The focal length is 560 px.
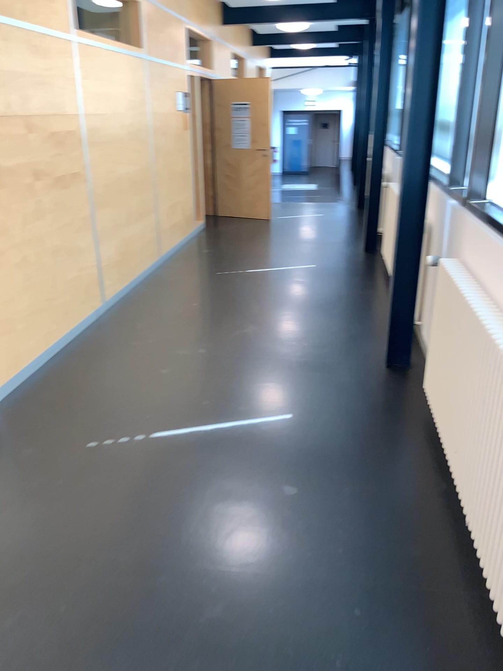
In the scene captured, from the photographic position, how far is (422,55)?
3.04m

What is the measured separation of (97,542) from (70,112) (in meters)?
3.07

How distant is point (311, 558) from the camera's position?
6.88ft

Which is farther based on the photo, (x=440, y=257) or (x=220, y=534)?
(x=440, y=257)

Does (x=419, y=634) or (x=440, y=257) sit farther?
(x=440, y=257)

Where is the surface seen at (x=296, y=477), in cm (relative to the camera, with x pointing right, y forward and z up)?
(21, 258, -69)

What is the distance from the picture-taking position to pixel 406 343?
364cm

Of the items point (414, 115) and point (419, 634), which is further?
point (414, 115)

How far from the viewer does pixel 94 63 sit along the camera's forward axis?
432cm

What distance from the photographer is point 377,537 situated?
2193mm

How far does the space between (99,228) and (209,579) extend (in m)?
3.33

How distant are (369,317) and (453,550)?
8.34 feet

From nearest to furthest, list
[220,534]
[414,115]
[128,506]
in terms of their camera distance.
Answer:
[220,534] < [128,506] < [414,115]

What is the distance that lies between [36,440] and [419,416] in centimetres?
204

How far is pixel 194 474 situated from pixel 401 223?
1.97 metres

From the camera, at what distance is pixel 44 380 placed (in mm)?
3539

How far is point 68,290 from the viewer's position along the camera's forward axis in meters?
4.10

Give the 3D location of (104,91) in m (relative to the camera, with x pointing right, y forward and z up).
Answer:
(-1.19, 4.55, 1.93)

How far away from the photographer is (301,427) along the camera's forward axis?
298 cm

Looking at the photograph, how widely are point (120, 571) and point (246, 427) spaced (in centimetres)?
111

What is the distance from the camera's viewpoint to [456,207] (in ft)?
9.75

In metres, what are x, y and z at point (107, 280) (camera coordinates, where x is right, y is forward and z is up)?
(-1.25, 4.88, 0.42)

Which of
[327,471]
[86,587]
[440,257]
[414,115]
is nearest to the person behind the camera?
[86,587]
